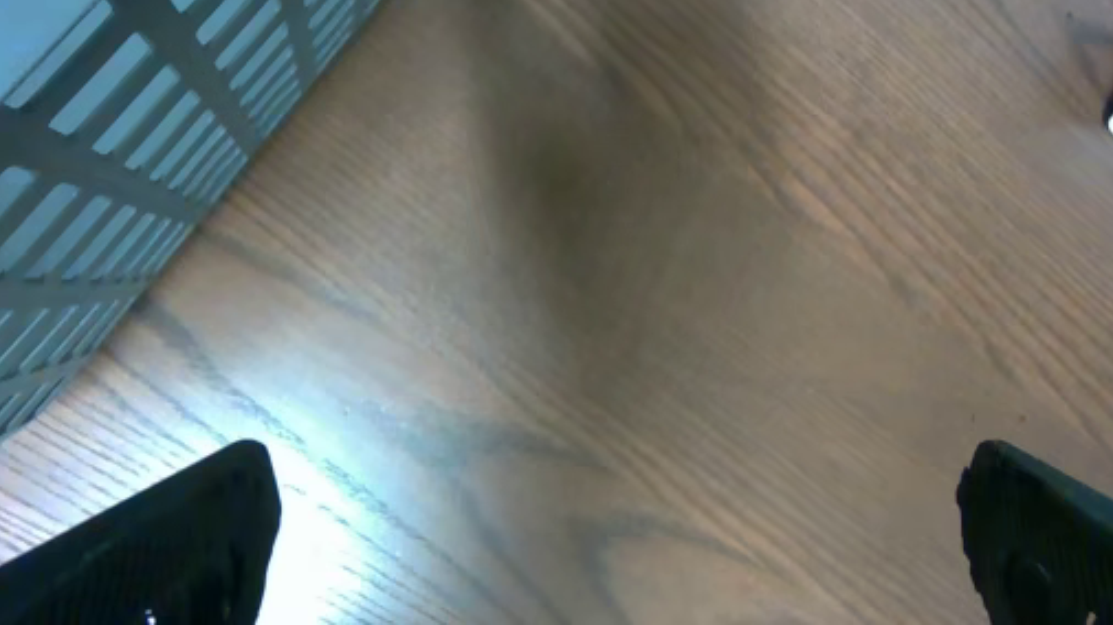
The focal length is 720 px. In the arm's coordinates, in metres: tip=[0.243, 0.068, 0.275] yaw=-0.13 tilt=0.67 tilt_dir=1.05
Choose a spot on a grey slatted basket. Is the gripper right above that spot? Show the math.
Grey slatted basket: pixel (51, 214)
Spot straight below the gripper: (447, 376)
Gap right in the image ≈ -0.115 m
Gap up in the image ≈ 0.048 m
Image right, in the arm's axes = (cos(yaw), sin(yaw)) = (cos(-0.13), sin(-0.13)) = (0.992, -0.130)
Image up, in the arm's axes = (-sin(yaw), cos(yaw)) = (0.130, 0.992)
Move = gap right × image right + gap up × image up = -0.115 × (0.992, -0.130) + 0.048 × (0.130, 0.992) = (-0.108, 0.063) m
Target = tip + move = (0.243, 0.068) + (-0.108, 0.063) = (0.135, 0.131) m
Length of the move = √((-0.108)² + 0.063²) = 0.125 m
Lined up (within 0.02 m)? 0.125 ≥ 0.02, so no
